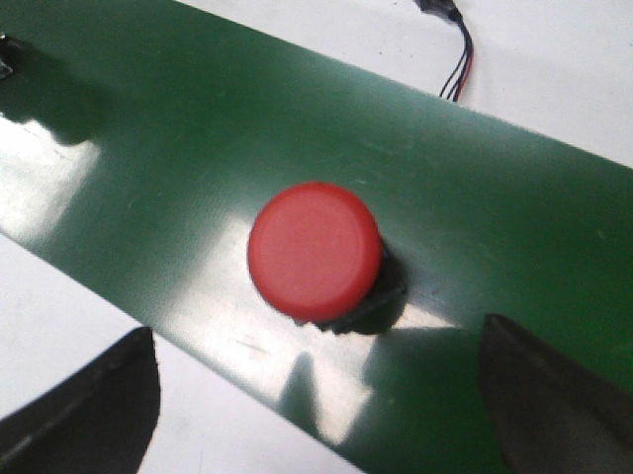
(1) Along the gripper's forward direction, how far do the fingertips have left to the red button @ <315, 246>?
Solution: 0.016 m
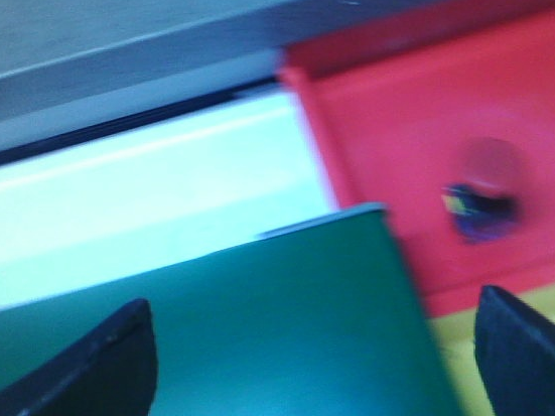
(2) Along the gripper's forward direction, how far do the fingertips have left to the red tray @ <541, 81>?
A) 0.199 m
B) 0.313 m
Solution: B)
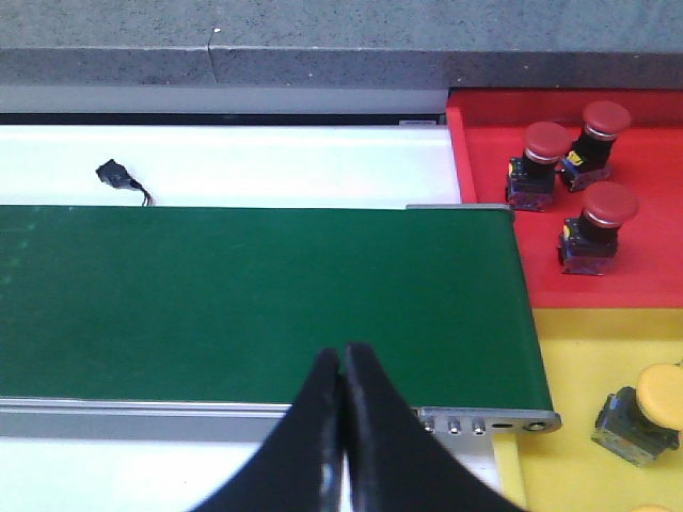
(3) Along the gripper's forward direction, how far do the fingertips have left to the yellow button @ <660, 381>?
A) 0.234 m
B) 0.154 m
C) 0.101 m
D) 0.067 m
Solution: B)
